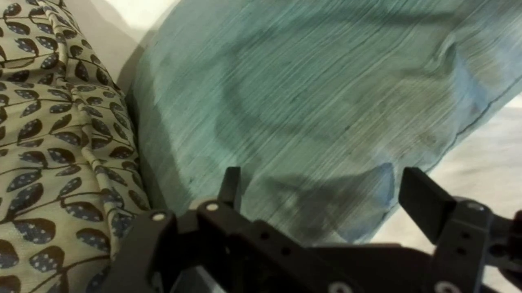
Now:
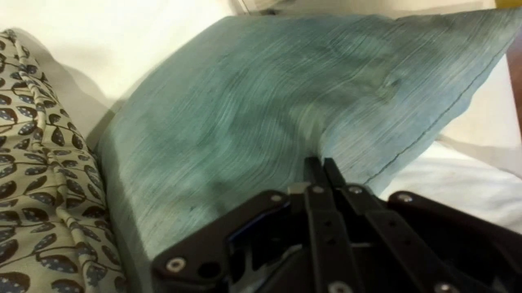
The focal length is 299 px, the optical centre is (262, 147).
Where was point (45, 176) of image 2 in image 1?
[69, 115]
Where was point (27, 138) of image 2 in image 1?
[51, 72]
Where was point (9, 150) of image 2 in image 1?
[33, 86]
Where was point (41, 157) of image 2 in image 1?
[65, 93]
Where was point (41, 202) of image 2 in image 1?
[67, 142]
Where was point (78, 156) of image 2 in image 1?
[103, 93]
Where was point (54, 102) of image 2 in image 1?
[74, 32]
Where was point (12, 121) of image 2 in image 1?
[33, 53]
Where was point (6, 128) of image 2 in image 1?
[28, 61]
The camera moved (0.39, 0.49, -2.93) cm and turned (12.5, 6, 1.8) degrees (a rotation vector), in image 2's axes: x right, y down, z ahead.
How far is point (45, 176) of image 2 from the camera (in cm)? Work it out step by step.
Match in image 1: (69, 115)
Lens distortion: small
Without the rotation = (69, 115) rotated by (-12.5, -6, -1.8) degrees = (21, 188)
Disparity in x = 21 - 45 = -24 px
Pixels from centre = 21 - 262 = -241 px
Depth = (focal length · move right - pixels from centre · move ahead) / disparity = (299 · 0.39 - (-241) · (-2.93)) / (-24) = (116.61 - 706.13) / (-24) = -589.52 / (-24) = 24.6 cm
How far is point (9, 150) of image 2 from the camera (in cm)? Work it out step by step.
Match in image 1: (33, 86)
Lens distortion: small
Without the rotation = (33, 86) rotated by (-12.5, -6, -1.8) degrees = (-17, 158)
Disparity in x = -17 - 9 = -26 px
Pixels from centre = -17 - 262 = -279 px
Depth = (focal length · move right - pixels from centre · move ahead) / disparity = (299 · 0.39 - (-279) · (-2.93)) / (-26) = (116.61 - 817.47) / (-26) = -700.86 / (-26) = 27.0 cm
